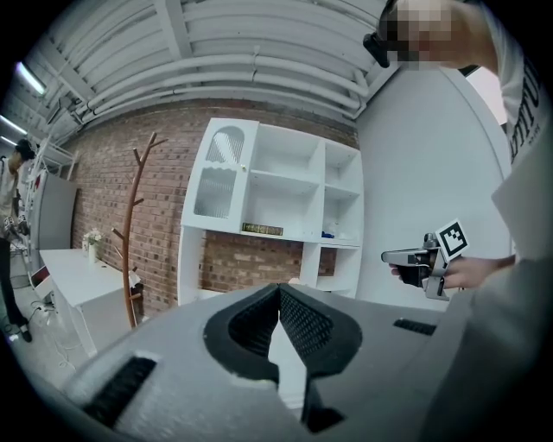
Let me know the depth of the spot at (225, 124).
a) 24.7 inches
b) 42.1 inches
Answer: a
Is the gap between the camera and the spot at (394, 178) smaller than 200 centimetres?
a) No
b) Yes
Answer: b
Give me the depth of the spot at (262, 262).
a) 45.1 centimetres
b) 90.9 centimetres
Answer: b
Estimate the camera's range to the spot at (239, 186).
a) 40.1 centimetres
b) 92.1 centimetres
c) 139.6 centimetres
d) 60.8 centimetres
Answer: d
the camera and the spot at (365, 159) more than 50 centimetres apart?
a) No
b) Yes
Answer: b
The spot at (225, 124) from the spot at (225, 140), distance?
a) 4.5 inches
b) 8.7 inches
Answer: a
